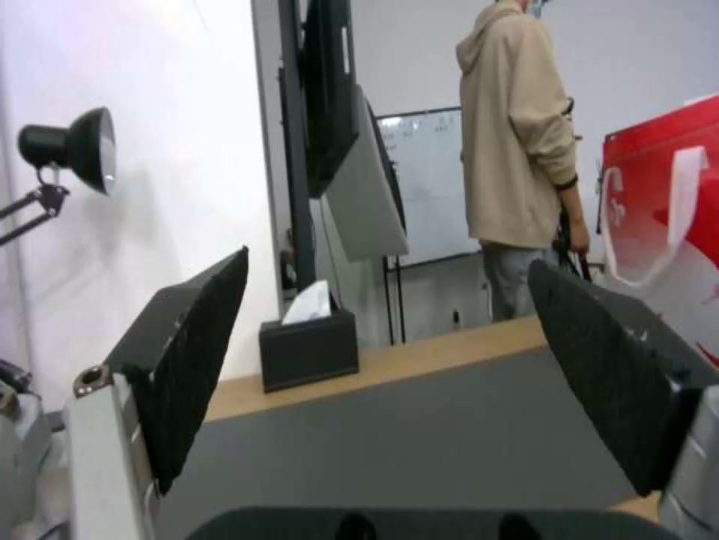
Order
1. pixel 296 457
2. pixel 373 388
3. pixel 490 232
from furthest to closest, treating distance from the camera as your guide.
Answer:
pixel 490 232 > pixel 373 388 > pixel 296 457

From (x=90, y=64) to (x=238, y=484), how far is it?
0.789m

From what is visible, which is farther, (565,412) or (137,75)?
(137,75)

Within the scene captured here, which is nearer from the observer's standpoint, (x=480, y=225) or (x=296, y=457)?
(x=296, y=457)

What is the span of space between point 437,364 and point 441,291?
2701 mm

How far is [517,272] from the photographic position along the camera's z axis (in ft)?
4.638

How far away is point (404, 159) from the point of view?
291.8 centimetres

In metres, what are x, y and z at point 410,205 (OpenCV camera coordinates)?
(0.432, -0.419, 3.146)

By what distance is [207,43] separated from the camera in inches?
33.14

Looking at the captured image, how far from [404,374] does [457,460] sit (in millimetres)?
284

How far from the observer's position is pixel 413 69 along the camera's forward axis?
3.169m

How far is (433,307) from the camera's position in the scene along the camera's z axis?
3.355 m

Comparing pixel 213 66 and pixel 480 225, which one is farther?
pixel 480 225

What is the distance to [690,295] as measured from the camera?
0.472 m

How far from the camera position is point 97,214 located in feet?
2.635

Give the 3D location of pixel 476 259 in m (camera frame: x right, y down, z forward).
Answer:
(1.081, -0.075, 3.372)

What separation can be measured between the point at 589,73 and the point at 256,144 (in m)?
3.617

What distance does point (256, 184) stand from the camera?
0.864 meters

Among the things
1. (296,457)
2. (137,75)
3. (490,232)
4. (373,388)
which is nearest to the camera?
(296,457)

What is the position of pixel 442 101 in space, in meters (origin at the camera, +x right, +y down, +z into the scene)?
(0.725, -1.112, 3.207)

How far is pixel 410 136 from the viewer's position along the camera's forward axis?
291.8 centimetres

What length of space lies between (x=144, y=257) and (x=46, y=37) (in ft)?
1.328

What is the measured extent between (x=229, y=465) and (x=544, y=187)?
1.289 metres
